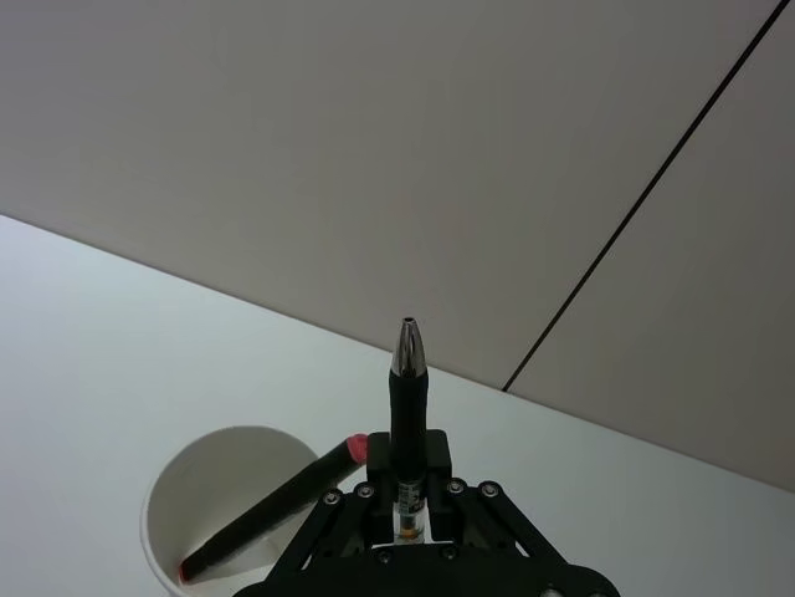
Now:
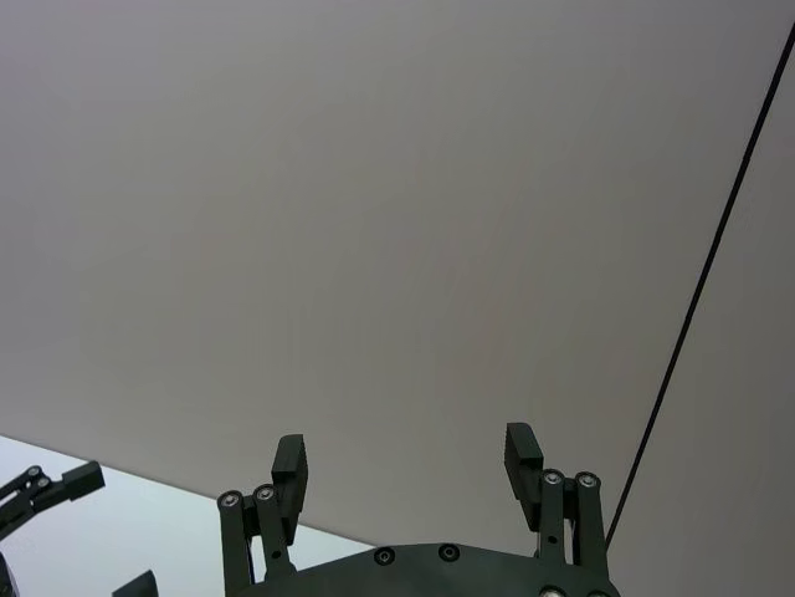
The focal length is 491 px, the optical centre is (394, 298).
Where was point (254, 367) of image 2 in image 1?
[189, 119]
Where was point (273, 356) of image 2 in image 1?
[214, 107]
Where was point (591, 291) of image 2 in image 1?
[607, 72]
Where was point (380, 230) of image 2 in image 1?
out of view
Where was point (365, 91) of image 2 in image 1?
out of view
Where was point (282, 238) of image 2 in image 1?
out of view
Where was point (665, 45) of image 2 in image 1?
out of view
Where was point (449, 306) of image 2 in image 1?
[437, 68]
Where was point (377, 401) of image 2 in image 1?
[334, 176]
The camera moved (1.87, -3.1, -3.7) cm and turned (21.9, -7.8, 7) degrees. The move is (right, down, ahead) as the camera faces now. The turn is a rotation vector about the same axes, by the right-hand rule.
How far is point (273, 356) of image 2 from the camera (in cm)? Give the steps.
In image 1: (214, 107)
Lens distortion: small
Corrected for the turn = (214, 107) rotated by (-21.9, 7.8, -7) degrees = (287, 323)
Parallax in y = 323 - 356 = -33 px
Pixels from centre = 323 - 298 = 25 px
Depth = (focal length × move down - pixels from centre × move ahead) / parallax = (491 × (-3.1) - 25 × (-3.7)) / (-33) = (-1522.1 - (-92.5)) / (-33) = -1429.6 / (-33) = 43.3 cm
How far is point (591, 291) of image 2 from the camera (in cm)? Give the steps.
In image 1: (607, 72)
Lens distortion: small
Corrected for the turn = (607, 72) rotated by (-21.9, 7.8, -7) degrees = (647, 240)
Parallax in x = 647 - 591 = 56 px
Pixels from centre = 647 - 394 = 253 px
Depth = (focal length × move right - pixels from centre × move ahead) / parallax = (491 × 1.87 - 253 × (-3.7)) / 56 = (918.17 - (-936.1)) / 56 = 1854.27 / 56 = 33.1 cm
